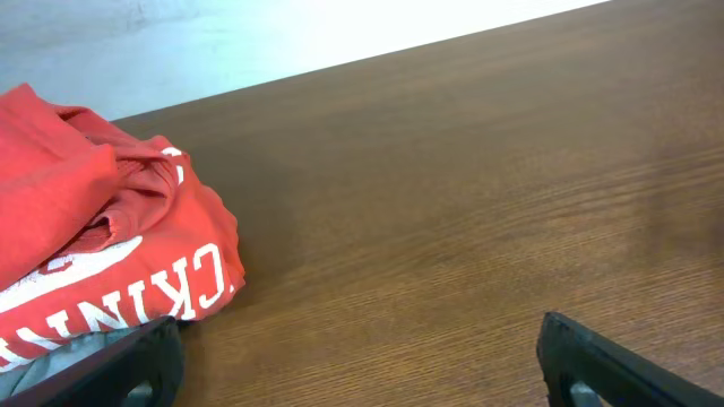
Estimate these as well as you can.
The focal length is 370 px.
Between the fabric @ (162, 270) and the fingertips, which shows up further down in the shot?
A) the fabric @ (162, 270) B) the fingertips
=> B
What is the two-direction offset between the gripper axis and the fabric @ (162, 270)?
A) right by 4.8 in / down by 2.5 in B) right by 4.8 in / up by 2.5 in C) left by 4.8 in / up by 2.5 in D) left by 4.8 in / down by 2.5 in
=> D
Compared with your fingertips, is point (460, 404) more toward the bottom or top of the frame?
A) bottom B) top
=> A
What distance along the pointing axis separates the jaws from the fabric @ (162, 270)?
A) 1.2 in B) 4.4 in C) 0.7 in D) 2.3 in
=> B
